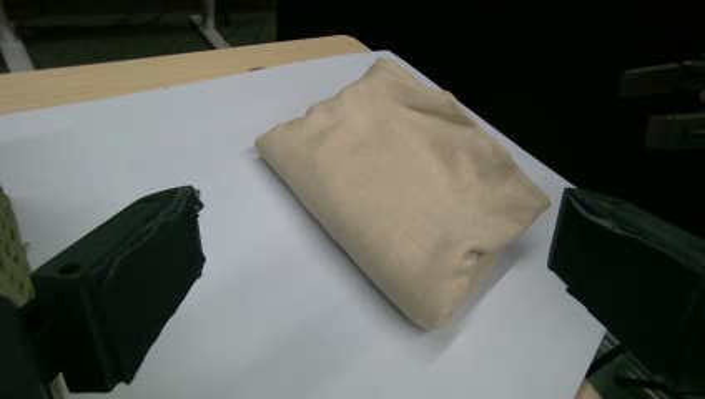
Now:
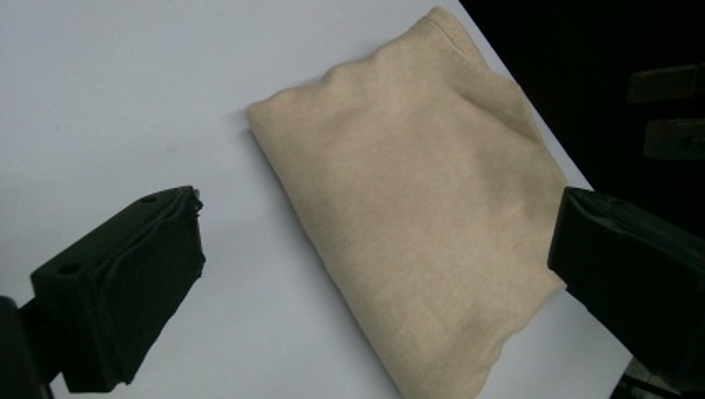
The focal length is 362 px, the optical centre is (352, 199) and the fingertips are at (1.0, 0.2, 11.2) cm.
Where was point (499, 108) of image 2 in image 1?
[438, 109]
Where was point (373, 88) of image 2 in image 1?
[342, 112]
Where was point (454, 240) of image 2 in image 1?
[423, 198]
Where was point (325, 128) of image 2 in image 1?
[311, 140]
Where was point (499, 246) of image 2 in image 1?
[465, 204]
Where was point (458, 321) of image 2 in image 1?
[433, 244]
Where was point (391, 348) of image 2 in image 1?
[385, 272]
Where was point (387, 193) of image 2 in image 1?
[363, 171]
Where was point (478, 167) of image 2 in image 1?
[433, 152]
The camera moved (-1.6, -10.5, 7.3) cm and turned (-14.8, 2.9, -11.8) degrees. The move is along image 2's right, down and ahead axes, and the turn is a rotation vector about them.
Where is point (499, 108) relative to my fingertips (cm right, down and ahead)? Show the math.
Same point in image 1: (438, 109)
Lens distortion: small
With the camera's turn undone = (438, 109) rotated by (14.8, -2.9, 11.8) degrees = (454, 23)
Parallax in y = 23 - 108 = -85 px
Pixels from centre = 23 - 199 = -176 px
Depth = (focal length * move down - pixels from centre * move ahead) / parallax = (362 * (-10.5) - (-176) * 7.3) / (-85) = (-3801 - (-1284.8)) / (-85) = -2516.2 / (-85) = 29.6 cm
Right of the camera = (x - centre x) * depth / focal length = (499 - 352) * 29.6 / 362 = 12.0 cm
Down from the camera = (y - centre y) * depth / focal length = (108 - 199) * 29.6 / 362 = -7.4 cm
From the fingertips = (right, down, depth) - fingertips = (12.0, -7.4, 29.6) - (1.0, 0.2, 11.2) = (11.0, -7.6, 18.4) cm
Between the fingers? no
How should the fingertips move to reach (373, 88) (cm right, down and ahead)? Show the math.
Same point in image 1: (342, 112)
Lens distortion: small
With the camera's turn undone = (342, 112) rotated by (14.8, -2.9, 11.8) degrees = (352, 2)
Parallax in y = 2 - 88 = -86 px
Pixels from centre = 2 - 199 = -197 px
Depth = (focal length * move down - pixels from centre * move ahead) / parallax = (362 * (-10.5) - (-197) * 7.3) / (-86) = (-3801 - (-1438.1)) / (-86) = -2362.9 / (-86) = 27.5 cm
Right of the camera = (x - centre x) * depth / focal length = (373 - 352) * 27.5 / 362 = 1.6 cm
Down from the camera = (y - centre y) * depth / focal length = (88 - 199) * 27.5 / 362 = -8.4 cm
From the fingertips = (right, down, depth) - fingertips = (1.6, -8.4, 27.5) - (1.0, 0.2, 11.2) = (0.6, -8.6, 16.3) cm
Between the fingers? no
